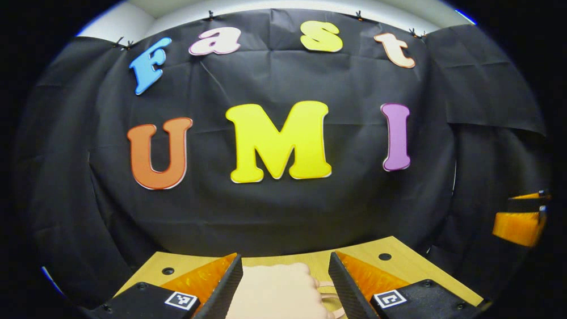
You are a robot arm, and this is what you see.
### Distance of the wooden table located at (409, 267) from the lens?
15.5 in

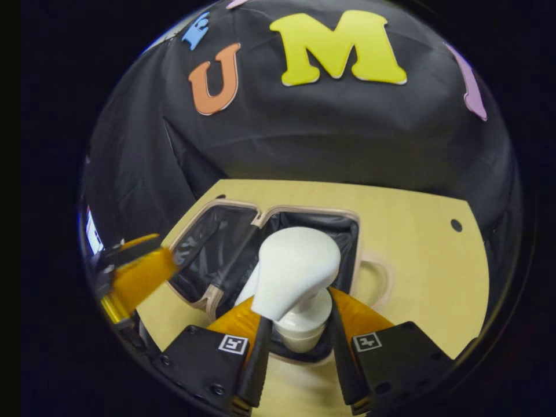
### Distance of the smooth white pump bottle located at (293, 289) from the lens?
3.0 in

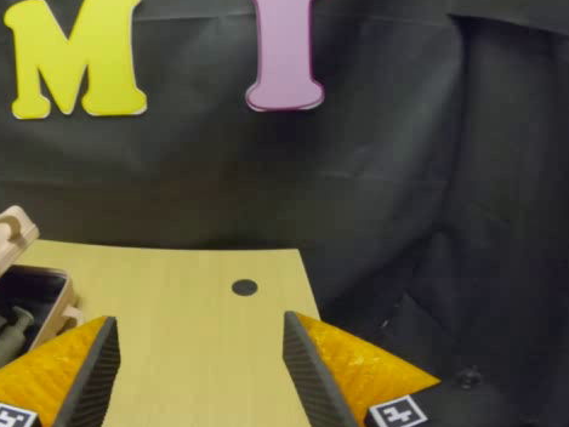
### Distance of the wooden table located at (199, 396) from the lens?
22.8 in

